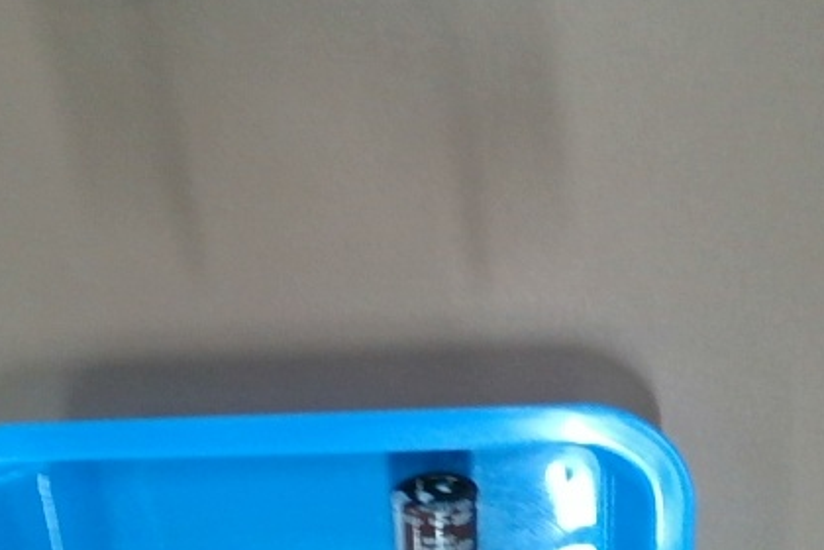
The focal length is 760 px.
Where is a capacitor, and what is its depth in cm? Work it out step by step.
Pixel: (436, 547)
Edges: (394, 545), (477, 542)
Span in the image = sqrt((477 - 394)^2 + (545 - 542)^2) = 83 px
Physical span: about 2.8 cm
Distance from the camera = focal length * physical span / span in the image = 760 * 2.8 / 83 = 25.6 cm
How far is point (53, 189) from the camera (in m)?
0.267
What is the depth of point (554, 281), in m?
0.260
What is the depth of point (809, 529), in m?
0.276
